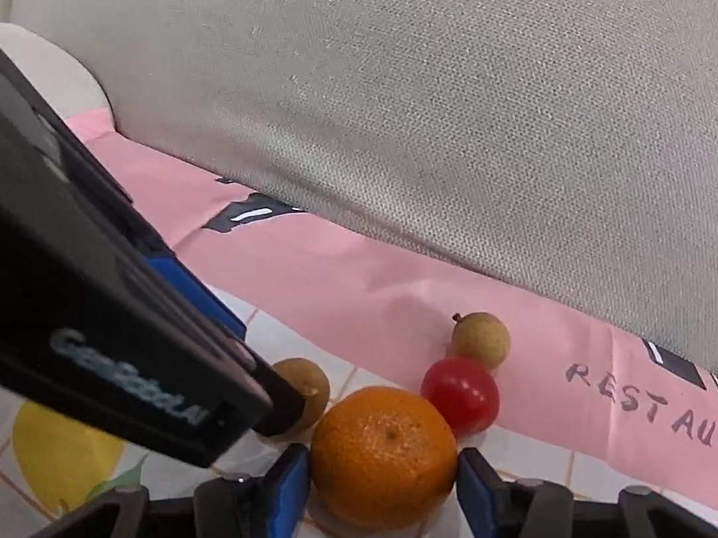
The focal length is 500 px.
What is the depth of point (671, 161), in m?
0.235
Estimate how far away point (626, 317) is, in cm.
28.1
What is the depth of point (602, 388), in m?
0.222
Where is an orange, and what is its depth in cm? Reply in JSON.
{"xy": [383, 449], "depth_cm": 12.5}
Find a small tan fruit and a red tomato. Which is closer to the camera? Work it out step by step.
Small tan fruit: at (482, 338), depth ≈ 20.4 cm
Red tomato: at (464, 392), depth ≈ 18.2 cm
Depths: 18.2 < 20.4
Answer: red tomato
